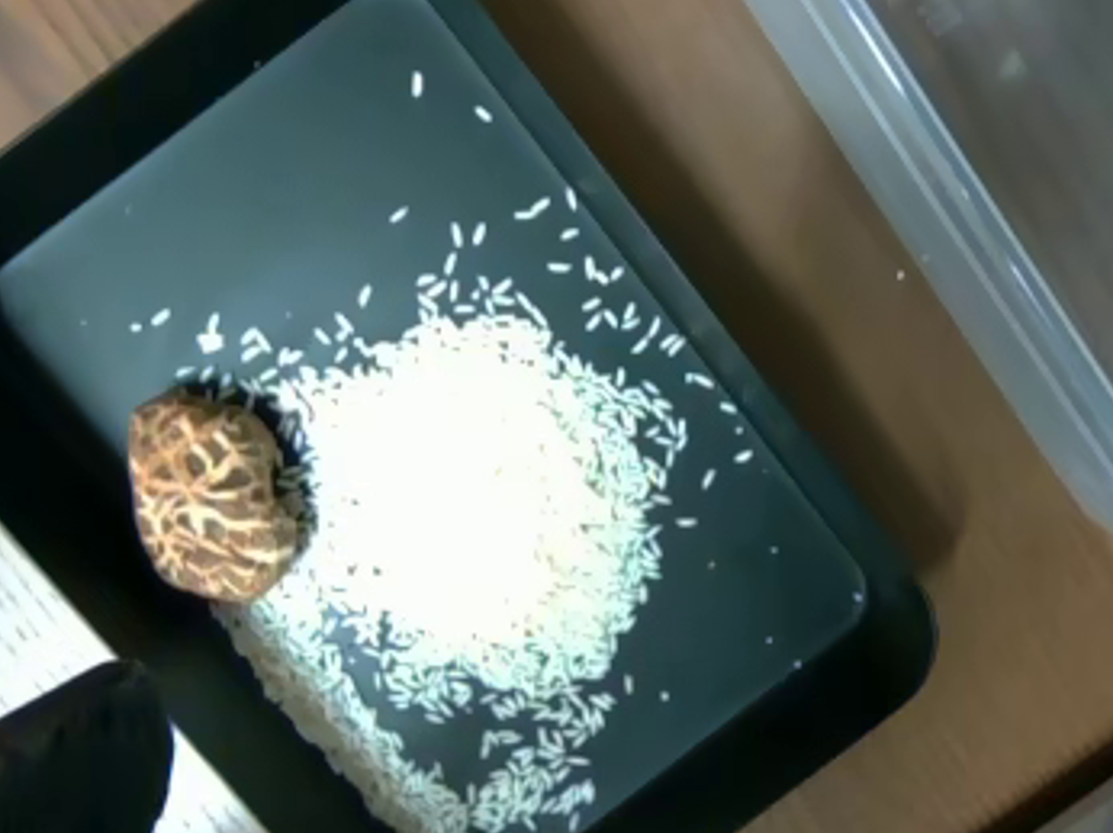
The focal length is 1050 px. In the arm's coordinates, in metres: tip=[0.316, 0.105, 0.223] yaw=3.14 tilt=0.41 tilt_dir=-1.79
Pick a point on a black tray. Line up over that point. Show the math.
Black tray: pixel (17, 287)
Going straight down, the gripper lands at: (590, 410)
Gap right in the image ≈ -0.172 m
Gap up in the image ≈ 0.037 m
Image right, in the arm's axes = (cos(yaw), sin(yaw)) = (cos(3.14), sin(3.14)) = (-1.000, 0.002)
Image up, in the arm's axes = (-sin(yaw), cos(yaw)) = (-0.002, -1.000)
Move = gap right × image right + gap up × image up = -0.172 × (-1.000, 0.002) + 0.037 × (-0.002, -1.000) = (0.172, -0.037) m
Goal = tip + move = (0.316, 0.105) + (0.172, -0.037) = (0.488, 0.068) m
Length of the move = √(0.172² + (-0.037)²) = 0.176 m
Lined up to begin with (within 0.02 m)? 0.176 ≥ 0.02, so no
